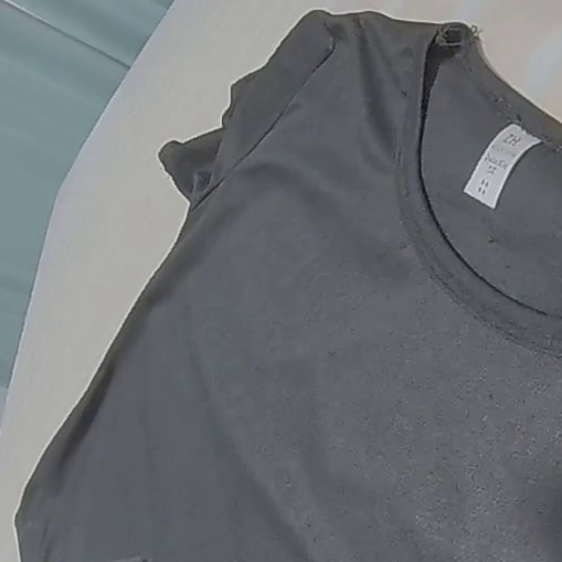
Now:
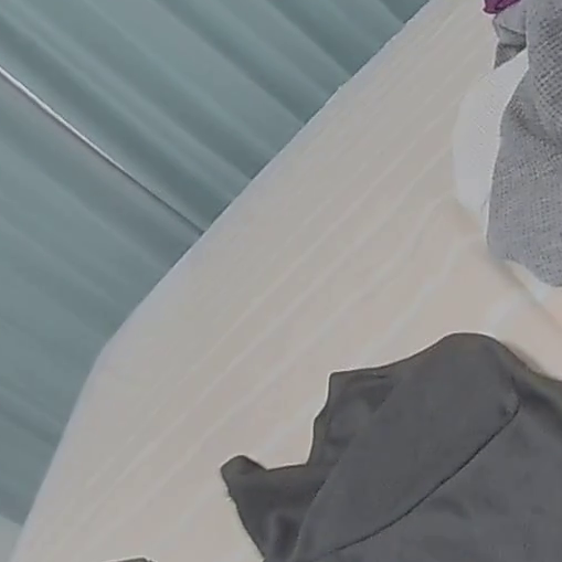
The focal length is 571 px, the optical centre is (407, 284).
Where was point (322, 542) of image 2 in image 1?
[227, 167]
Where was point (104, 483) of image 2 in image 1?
[78, 261]
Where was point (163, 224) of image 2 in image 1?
[95, 66]
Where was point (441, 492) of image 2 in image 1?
[289, 105]
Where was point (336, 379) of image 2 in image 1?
[235, 86]
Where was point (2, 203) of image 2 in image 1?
out of view
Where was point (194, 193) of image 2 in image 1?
[120, 31]
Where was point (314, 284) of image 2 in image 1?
[221, 45]
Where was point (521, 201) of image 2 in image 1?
out of view
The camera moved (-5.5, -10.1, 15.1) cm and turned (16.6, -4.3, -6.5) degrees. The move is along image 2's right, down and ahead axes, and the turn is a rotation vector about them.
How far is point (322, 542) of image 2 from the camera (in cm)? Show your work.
Same point in image 1: (227, 167)
Lens distortion: too large to triangulate
Depth ≈ 25.6 cm
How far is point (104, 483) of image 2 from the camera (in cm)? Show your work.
Same point in image 1: (78, 261)
Lens distortion: too large to triangulate
Depth ≈ 62.7 cm
